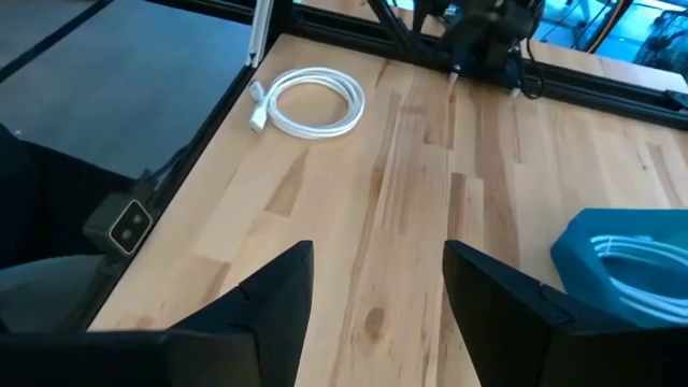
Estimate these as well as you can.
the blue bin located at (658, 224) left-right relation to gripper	right
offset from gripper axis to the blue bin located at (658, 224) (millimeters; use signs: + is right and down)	[334, 112]
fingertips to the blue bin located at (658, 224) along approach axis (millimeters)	257
